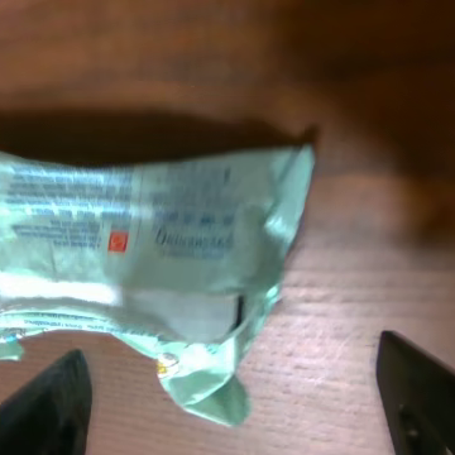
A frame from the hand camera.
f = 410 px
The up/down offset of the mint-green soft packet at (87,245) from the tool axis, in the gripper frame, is 0.9 in up.
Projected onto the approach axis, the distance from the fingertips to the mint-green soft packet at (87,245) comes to 0.9 in.
